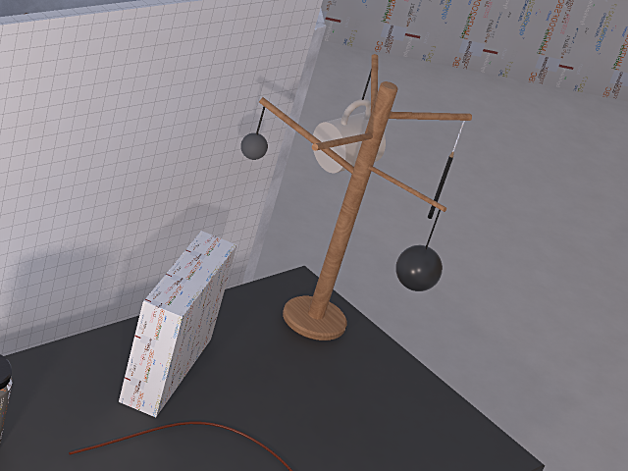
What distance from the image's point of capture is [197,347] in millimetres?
2108

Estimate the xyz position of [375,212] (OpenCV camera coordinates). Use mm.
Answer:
(168, -63, 4048)

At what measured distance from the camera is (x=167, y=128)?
220.5cm

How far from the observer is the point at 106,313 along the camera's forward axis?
7.720ft

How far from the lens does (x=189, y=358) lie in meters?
2.08

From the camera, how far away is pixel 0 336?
220.8cm

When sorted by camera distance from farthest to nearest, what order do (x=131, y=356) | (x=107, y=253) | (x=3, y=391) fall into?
(x=107, y=253), (x=131, y=356), (x=3, y=391)

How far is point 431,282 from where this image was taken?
208.2 centimetres

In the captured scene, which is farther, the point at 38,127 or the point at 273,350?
the point at 273,350

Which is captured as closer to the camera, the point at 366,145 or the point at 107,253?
the point at 366,145

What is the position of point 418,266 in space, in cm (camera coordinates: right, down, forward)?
(14.6, 4.3, 207.1)

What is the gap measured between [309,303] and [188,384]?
11.74 inches

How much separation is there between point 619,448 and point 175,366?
171.0 centimetres

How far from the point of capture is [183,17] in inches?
82.51

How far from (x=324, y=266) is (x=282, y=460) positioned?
35.7 cm

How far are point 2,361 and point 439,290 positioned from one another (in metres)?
2.09

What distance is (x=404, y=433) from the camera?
2119mm
